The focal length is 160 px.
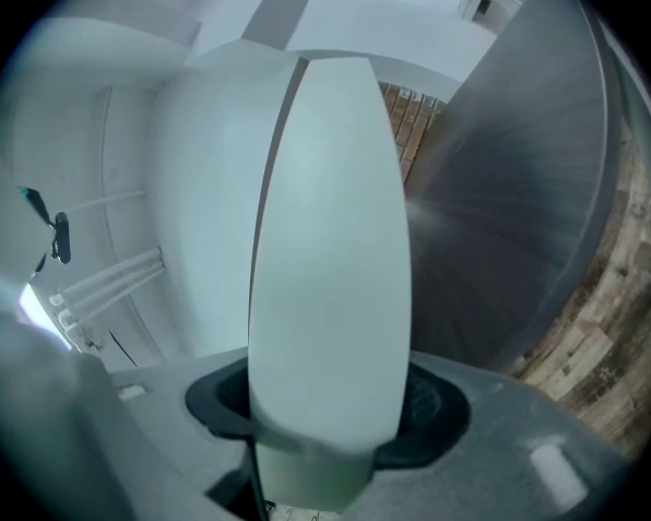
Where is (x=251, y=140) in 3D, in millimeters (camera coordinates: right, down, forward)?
(-399, -656, 743)

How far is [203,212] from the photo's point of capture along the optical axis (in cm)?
106.3

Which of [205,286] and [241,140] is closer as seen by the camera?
[241,140]

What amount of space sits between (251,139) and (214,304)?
5.000 ft

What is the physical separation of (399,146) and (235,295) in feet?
4.95

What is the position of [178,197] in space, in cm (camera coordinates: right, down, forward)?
(-129.4, -56.9, 112.5)

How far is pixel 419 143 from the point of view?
60.9 cm

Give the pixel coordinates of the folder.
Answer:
(330, 256)

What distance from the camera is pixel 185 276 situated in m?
1.56

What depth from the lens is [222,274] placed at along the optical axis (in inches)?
48.68

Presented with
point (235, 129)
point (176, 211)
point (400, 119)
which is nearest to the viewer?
point (400, 119)

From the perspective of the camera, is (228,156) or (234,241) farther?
(234,241)

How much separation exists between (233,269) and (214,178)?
0.66 meters

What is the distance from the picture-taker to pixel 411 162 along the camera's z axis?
65.5 cm

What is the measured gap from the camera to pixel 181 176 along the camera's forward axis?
1.02 metres

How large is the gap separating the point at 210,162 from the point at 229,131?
0.26 metres

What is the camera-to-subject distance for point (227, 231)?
3.397ft

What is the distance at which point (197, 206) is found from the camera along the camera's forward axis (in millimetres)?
1071
